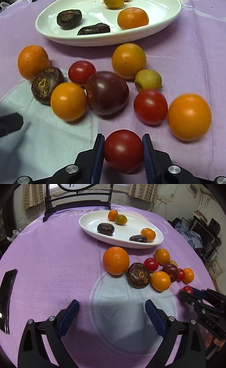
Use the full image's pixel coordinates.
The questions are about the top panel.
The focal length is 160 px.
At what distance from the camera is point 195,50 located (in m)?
0.194

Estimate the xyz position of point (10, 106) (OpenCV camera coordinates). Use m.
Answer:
(-0.133, 0.017, 0.179)

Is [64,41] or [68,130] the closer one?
[68,130]

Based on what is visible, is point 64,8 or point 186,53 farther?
point 64,8

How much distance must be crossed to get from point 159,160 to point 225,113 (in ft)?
0.330

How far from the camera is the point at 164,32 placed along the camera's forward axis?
0.751ft

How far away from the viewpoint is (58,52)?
22.9 centimetres

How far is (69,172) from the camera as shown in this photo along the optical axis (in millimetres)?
73

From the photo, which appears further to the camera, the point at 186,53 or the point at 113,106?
the point at 186,53

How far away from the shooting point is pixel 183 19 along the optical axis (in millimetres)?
245

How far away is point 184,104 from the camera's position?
115 mm

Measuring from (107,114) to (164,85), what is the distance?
7.1 cm

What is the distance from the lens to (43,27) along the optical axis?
241 millimetres

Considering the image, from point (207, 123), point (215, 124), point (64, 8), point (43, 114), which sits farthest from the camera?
point (64, 8)

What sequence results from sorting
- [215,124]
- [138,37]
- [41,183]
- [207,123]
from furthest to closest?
[138,37]
[215,124]
[207,123]
[41,183]

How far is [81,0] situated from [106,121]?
0.308 metres

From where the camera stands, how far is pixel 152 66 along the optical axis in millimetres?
188

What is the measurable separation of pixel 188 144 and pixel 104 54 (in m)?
0.148

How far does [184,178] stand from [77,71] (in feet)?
0.458

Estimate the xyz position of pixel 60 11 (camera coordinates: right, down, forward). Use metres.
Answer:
(-0.114, -0.170, 0.303)

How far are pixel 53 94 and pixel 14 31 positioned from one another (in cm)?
29.2

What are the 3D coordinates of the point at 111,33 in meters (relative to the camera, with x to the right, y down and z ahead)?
(-0.003, -0.065, 0.173)

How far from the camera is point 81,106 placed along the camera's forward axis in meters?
0.142
